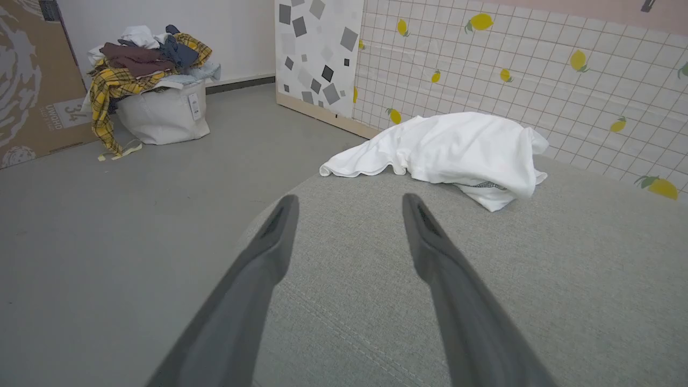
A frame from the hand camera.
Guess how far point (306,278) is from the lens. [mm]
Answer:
In this image, the depth of point (306,278) is roughly 247 millimeters.
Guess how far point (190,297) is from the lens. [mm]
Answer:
In this image, the depth of point (190,297) is roughly 596 millimeters.
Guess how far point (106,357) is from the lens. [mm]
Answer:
In this image, the depth of point (106,357) is roughly 476 millimeters.
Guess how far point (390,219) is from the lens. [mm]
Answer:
In this image, the depth of point (390,219) is roughly 301 millimeters.
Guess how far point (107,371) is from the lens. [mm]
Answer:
In this image, the depth of point (107,371) is roughly 457 millimeters.
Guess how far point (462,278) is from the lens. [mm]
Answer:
In this image, the depth of point (462,278) is roughly 67 millimeters.
